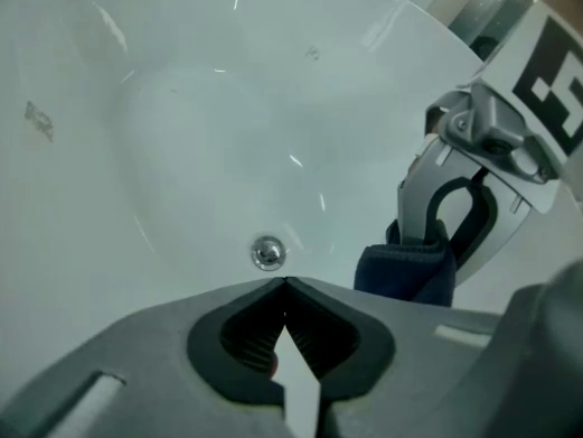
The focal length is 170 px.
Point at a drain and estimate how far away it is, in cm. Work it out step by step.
Location: (266, 253)
Edge pixels: (268, 235), (268, 270)
Size in the image = 270 - 235 = 35 px
Physical size ≈ 6.8 cm
Distance from the camera = focal length × physical size / size in the image = 170 × 6.8 / 35 = 33.0 cm
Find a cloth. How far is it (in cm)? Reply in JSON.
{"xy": [408, 276], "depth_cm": 8.7}
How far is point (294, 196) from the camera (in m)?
0.349
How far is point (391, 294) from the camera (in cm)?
9.0
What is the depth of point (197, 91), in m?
0.419
